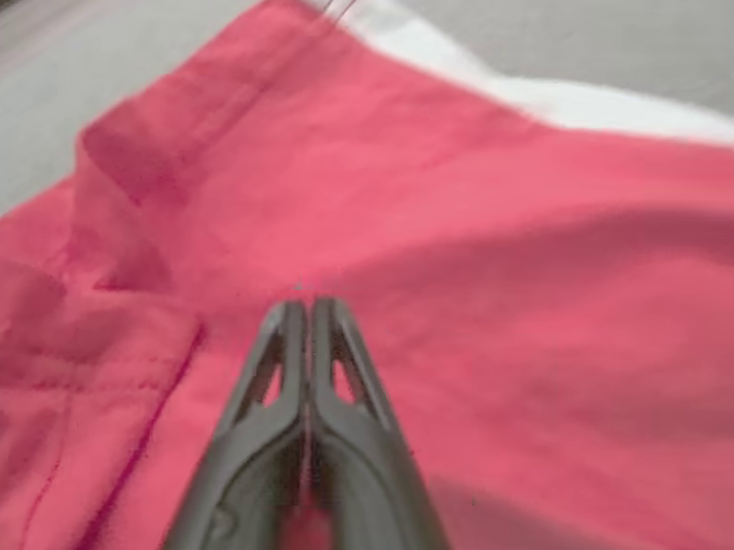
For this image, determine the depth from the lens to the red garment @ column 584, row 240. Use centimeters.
Roughly 11.6 centimeters.
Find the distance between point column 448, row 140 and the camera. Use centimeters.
Roughly 14.6 centimeters.
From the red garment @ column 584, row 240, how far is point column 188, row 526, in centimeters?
Roughly 8.1 centimeters.
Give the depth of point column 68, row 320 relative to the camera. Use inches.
Roughly 4.3 inches.
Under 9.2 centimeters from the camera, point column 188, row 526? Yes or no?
Yes.
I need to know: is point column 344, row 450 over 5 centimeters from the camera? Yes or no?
Yes.
